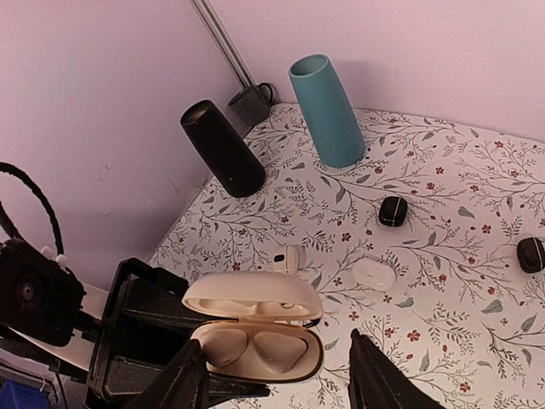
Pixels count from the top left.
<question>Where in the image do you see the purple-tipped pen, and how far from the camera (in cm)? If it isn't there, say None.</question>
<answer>None</answer>
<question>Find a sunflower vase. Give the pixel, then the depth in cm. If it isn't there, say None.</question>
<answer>None</answer>
<question>Can you see a small white case? Return a boolean.</question>
<answer>true</answer>
<question>Depth reading at the open case, in cm? Tell me briefly. If it isn't there, say None.</question>
<answer>That's 9.2 cm.</answer>
<question>What depth would a depth sensor at the camera report for the black cylinder, in cm? Tell me briefly. If it isn't there, say None.</question>
<answer>It's roughly 53.8 cm from the lens.</answer>
